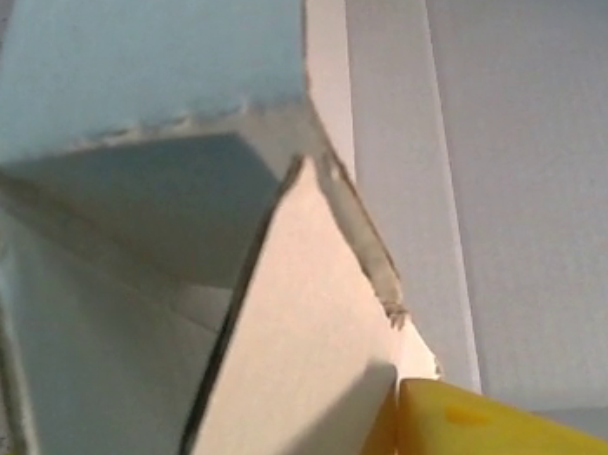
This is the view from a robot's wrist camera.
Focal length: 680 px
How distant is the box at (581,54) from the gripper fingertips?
roughly 6.2 inches
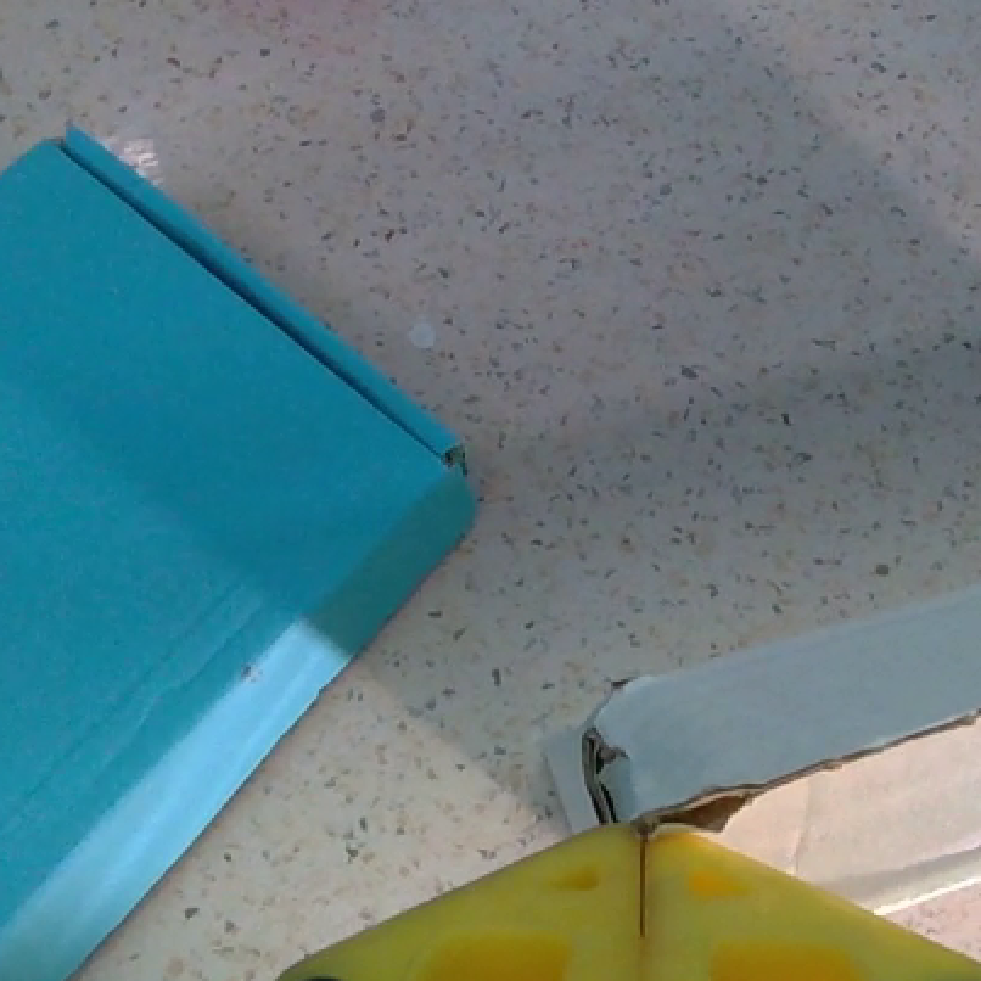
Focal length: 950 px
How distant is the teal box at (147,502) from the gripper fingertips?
roughly 6.4 inches
